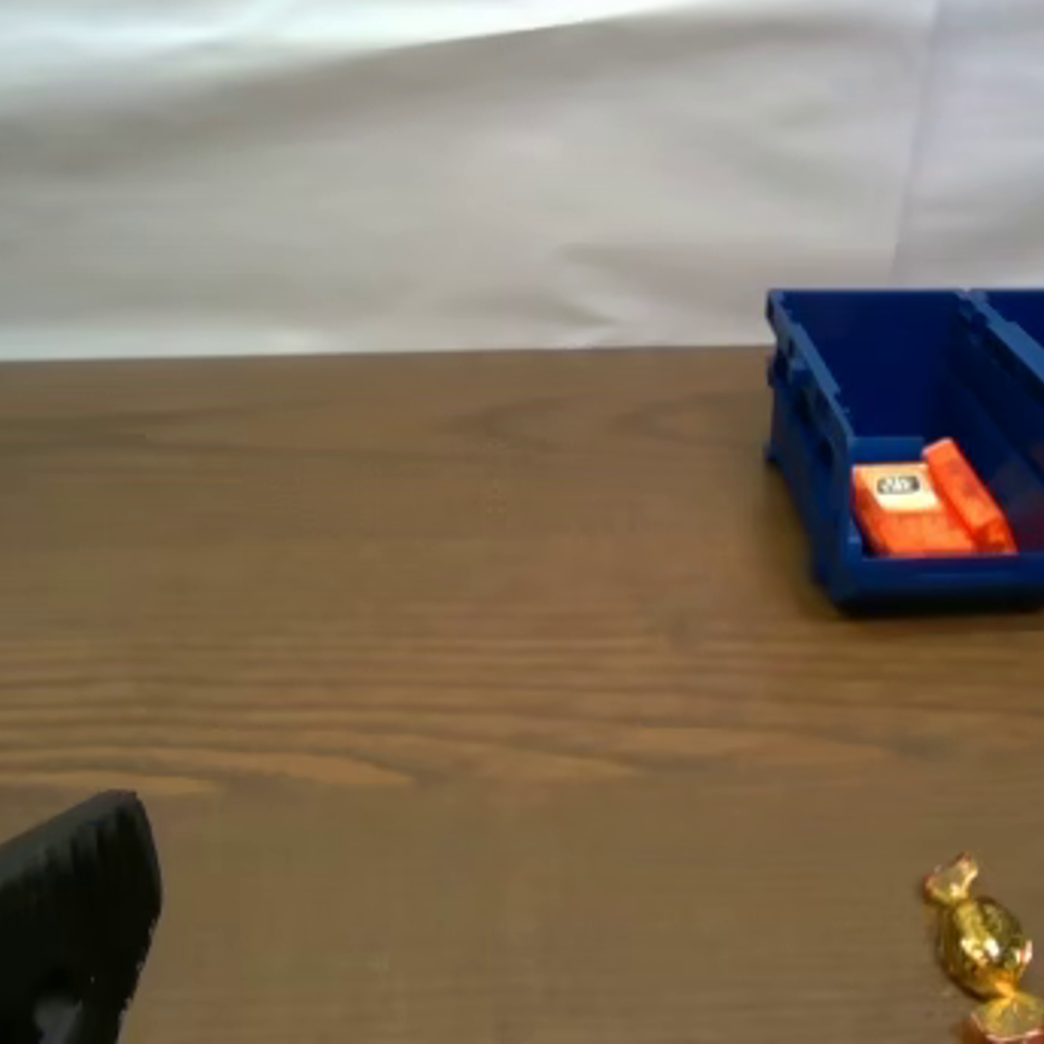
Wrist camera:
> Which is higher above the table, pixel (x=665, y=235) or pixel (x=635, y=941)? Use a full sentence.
The one that's higher is pixel (x=665, y=235).
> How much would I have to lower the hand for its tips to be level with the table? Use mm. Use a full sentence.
The fingertips are 166 millimeters off the table.
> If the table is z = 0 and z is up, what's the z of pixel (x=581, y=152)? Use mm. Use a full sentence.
Pixel (x=581, y=152) is 121 millimeters above the table.
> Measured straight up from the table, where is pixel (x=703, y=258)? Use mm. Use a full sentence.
Measured up from the table, pixel (x=703, y=258) is at 60 millimeters.
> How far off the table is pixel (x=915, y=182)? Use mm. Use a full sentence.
Measured up from the table, pixel (x=915, y=182) is at 104 millimeters.
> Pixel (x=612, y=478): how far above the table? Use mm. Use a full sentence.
Pixel (x=612, y=478) is 0 millimeters above the table.
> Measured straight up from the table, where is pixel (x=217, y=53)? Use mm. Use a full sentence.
Relative to the table, the height of pixel (x=217, y=53) is 173 millimeters.
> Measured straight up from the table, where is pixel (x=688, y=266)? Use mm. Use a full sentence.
Pixel (x=688, y=266) is 55 millimeters above the table.
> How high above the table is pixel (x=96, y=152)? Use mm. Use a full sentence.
Pixel (x=96, y=152) is 122 millimeters above the table.
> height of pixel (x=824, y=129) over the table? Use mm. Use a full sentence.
Measured up from the table, pixel (x=824, y=129) is at 134 millimeters.
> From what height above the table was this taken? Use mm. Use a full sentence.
The lens's height over the table is 247 millimeters.
